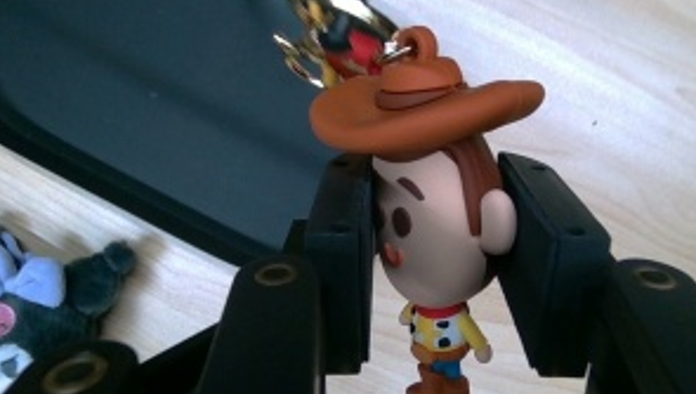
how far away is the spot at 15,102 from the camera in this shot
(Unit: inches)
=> about 12.3 in
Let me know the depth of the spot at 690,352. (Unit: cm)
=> about 5.5 cm
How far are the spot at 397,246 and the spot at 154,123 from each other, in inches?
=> about 9.6 in
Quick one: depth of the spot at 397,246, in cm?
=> about 9.8 cm
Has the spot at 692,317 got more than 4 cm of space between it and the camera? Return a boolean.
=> true
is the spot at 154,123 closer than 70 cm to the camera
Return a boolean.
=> true
